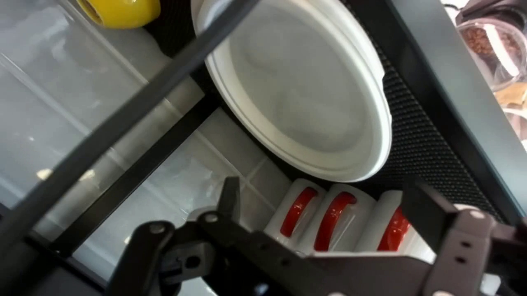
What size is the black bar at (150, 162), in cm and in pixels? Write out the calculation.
Real size ≈ 30.2 cm
Opposite edges: (58, 251), (216, 99)
Size in pixels = √((216 - 58)² + (251 - 99)²) = 219 px
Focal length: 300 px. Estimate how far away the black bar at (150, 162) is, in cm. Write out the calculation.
Distance = focal length × real size / size in pixels = 300 × 30.2 / 219 = 41.4 cm
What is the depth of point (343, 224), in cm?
35.4
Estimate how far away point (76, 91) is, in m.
0.41
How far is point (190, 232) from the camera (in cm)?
11.4
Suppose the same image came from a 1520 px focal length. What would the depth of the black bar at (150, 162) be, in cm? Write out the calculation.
Distance = focal length × real size / size in pixels = 1520 × 30.2 / 219 = 209.6 cm
